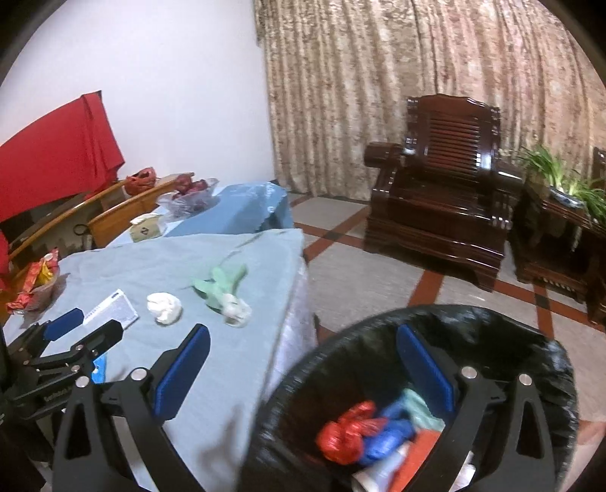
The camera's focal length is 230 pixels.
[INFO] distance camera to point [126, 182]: 1148 millimeters
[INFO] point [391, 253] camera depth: 1317 millimeters
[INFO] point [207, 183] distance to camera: 846 millimeters
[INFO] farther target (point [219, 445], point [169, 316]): Point [169, 316]
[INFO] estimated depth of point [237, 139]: 2060 millimeters
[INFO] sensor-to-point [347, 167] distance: 2066 millimeters
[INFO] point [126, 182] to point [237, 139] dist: 1253 millimeters
